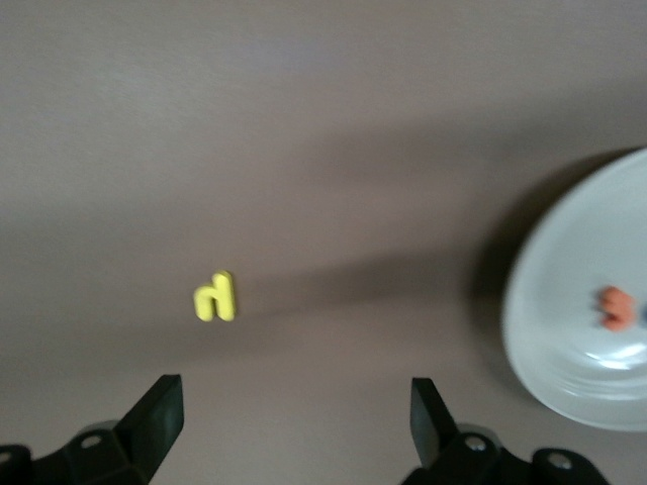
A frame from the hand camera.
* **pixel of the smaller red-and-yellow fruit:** smaller red-and-yellow fruit not found
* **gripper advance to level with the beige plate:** 98 millimetres
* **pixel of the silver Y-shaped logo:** not in frame
